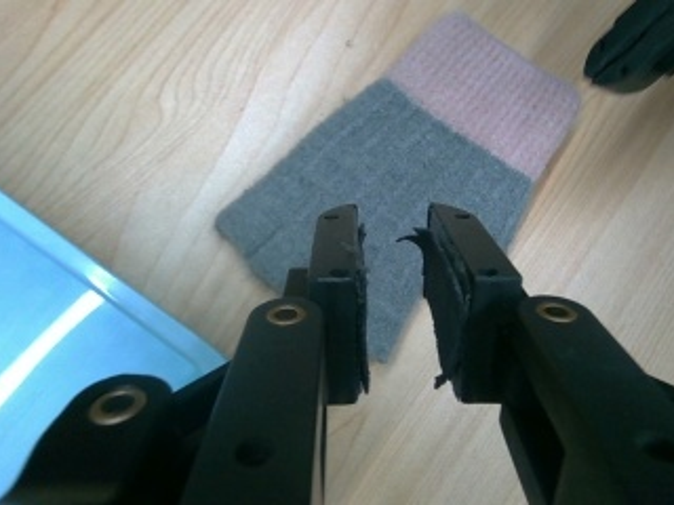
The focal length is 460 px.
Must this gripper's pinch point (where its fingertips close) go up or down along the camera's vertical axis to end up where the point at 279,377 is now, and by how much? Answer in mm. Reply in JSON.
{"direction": "down", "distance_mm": 22}

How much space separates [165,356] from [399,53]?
0.18m

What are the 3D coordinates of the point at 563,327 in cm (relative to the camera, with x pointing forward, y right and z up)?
(6.9, 3.5, -1.2)

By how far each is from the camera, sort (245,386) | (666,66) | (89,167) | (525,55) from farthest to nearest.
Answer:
(525,55), (89,167), (666,66), (245,386)

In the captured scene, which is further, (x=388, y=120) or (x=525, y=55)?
(x=525, y=55)

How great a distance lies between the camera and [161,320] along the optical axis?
11.0 cm

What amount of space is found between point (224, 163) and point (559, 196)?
0.15 meters

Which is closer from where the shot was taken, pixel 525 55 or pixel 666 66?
pixel 666 66

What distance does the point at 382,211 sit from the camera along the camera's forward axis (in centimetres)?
19.5

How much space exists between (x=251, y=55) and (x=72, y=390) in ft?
0.54

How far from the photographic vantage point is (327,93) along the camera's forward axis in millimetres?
217

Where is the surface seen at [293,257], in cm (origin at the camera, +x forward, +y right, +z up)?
(19.1, -1.8, -0.2)

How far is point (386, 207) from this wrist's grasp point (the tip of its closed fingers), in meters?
0.09

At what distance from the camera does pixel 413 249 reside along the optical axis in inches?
7.58

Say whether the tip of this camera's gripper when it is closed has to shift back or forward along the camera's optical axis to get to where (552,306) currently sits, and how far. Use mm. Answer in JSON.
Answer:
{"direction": "back", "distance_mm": 33}

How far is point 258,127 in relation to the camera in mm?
212

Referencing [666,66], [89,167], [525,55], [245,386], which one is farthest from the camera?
[525,55]

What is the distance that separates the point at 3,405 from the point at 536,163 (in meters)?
0.24

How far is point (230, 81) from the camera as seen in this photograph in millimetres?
217

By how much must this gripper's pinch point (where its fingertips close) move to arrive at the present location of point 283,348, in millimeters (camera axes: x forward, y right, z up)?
(-39, -19, -19)

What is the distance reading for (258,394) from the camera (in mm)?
60

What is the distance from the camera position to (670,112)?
22.1 cm

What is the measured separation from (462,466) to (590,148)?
0.16 metres

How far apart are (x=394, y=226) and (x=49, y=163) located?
153 mm

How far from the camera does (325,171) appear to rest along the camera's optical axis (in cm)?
20.0

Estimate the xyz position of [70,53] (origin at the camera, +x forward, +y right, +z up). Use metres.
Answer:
(0.217, -0.123, 0.092)

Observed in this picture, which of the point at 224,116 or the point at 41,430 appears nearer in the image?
the point at 41,430
